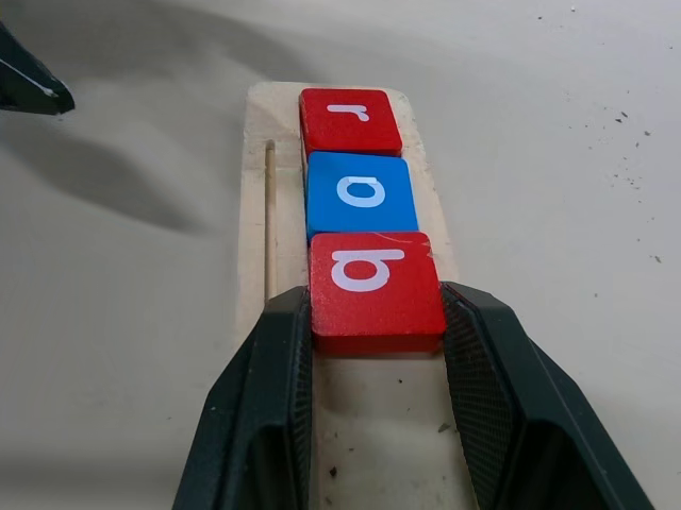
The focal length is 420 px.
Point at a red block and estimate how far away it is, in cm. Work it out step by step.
Location: (375, 286)
Edges: (311, 296), (439, 289)
Apparent size = √((439 - 311)² + (296 - 289)²) = 128 px
Real size ≈ 2.8 cm
Depth = focal length · real size / apparent size = 420 · 2.8 / 128 = 9.2 cm
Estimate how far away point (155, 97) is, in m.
0.147
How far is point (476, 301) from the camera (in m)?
0.082
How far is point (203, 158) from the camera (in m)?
0.133
